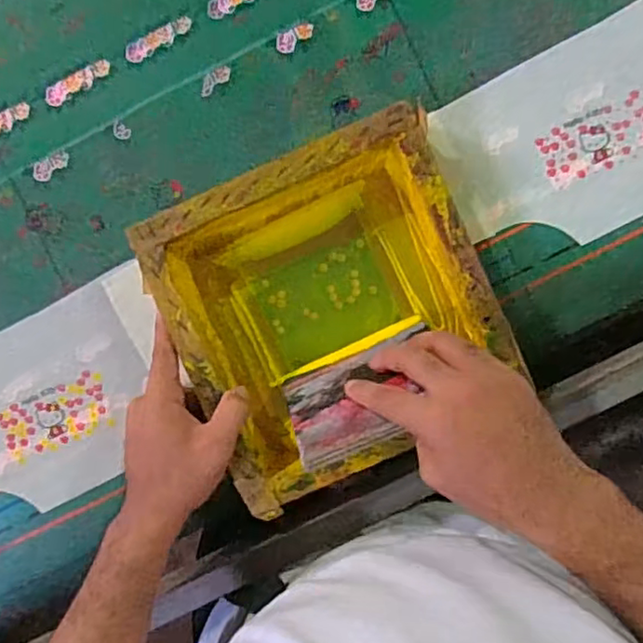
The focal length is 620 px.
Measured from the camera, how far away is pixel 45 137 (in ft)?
1.73

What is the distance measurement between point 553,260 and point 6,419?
480 millimetres

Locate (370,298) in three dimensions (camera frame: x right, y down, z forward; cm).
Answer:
(4.1, -1.9, 51.5)

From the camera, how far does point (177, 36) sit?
0.52 metres

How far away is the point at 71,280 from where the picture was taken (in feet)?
1.74

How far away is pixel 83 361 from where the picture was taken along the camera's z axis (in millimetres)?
525

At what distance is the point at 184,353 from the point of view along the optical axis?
0.47 meters

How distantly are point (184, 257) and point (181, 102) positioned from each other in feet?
0.43

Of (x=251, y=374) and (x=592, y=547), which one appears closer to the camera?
(x=592, y=547)

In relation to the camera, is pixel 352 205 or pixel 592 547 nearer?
pixel 592 547

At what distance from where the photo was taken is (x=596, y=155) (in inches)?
20.00

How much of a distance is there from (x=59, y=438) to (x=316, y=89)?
14.45 inches

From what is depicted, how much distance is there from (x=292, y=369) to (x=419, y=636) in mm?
249

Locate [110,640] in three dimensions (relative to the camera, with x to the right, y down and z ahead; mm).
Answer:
(-136, 206, 397)

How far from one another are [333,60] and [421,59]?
0.07 meters

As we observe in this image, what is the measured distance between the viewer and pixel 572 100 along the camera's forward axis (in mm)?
510

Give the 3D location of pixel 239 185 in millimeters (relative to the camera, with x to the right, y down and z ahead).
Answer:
(-62, -103, 472)

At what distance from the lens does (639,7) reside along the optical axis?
508 millimetres

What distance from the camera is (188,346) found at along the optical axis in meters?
0.47

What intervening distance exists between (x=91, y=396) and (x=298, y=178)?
254 mm

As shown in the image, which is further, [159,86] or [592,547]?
[159,86]
